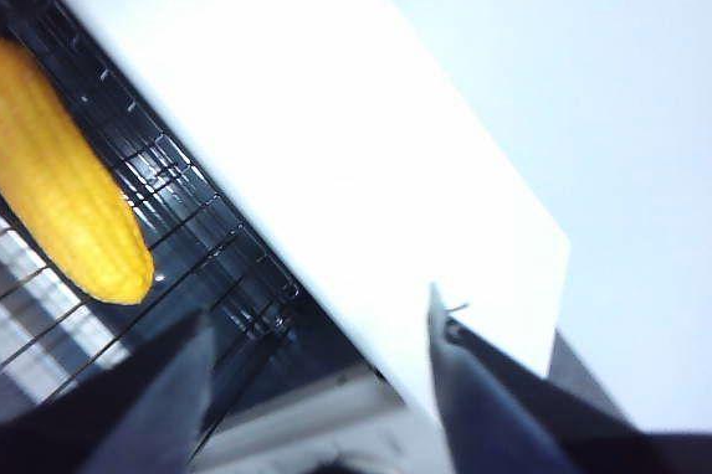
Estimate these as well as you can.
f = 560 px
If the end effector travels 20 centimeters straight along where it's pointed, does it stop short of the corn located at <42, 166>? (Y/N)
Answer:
N
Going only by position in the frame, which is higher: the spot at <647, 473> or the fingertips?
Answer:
the fingertips
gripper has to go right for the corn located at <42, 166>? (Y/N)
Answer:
N
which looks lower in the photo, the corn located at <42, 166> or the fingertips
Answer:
the fingertips
